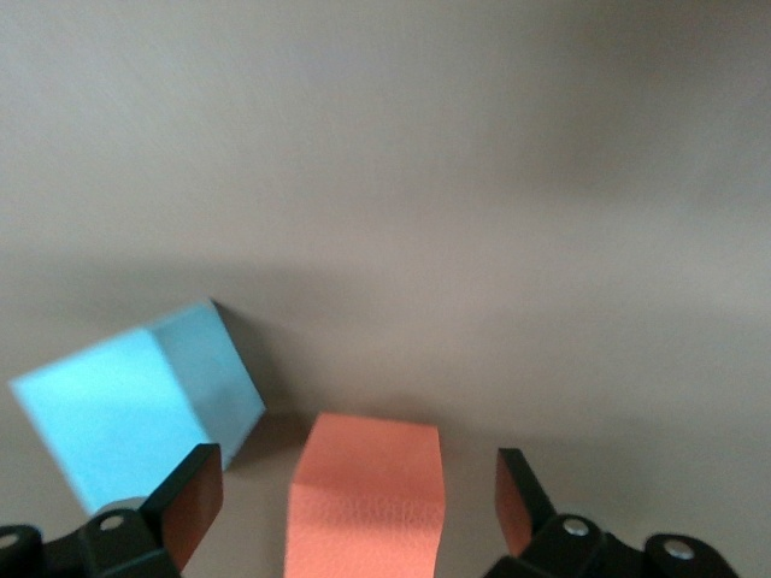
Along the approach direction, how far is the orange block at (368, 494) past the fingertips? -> 0.6 cm
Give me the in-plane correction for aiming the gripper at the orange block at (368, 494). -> 0.3 cm to the right, 1.2 cm down
